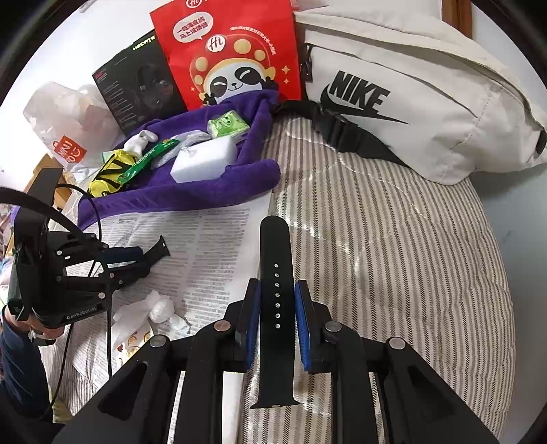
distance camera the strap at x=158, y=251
It's roughly 8.3 in from the lens.
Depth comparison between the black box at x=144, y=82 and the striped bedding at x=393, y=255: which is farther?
It would be the black box.
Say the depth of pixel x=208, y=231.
I'd say 8.5 in.
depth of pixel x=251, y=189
About 8.3 in.
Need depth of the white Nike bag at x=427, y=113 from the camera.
5.7 in from the camera.
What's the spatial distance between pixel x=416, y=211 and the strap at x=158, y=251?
~11.4 in
